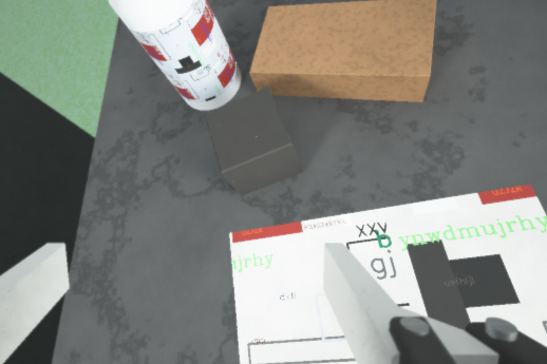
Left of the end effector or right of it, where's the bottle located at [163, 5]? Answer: left
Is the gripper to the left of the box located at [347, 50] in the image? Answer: yep
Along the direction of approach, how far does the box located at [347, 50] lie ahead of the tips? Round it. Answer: 7 inches
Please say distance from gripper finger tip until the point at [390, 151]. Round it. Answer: 8 inches
